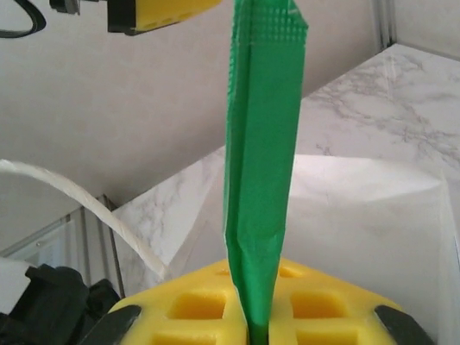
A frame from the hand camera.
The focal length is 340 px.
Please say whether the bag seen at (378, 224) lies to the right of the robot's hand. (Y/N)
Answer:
Y
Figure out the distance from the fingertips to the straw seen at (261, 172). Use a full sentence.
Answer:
Measured at the fingertips, my distance to the straw seen at (261, 172) is 4.6 centimetres.
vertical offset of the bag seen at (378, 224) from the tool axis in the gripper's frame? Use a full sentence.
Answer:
In gripper coordinates, the vertical correction needed to align with the bag seen at (378, 224) is 4.7 centimetres down.
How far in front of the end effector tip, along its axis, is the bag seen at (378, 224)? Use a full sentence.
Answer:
The fingertips would come level with the bag seen at (378, 224) after a forward move of 7.6 centimetres.
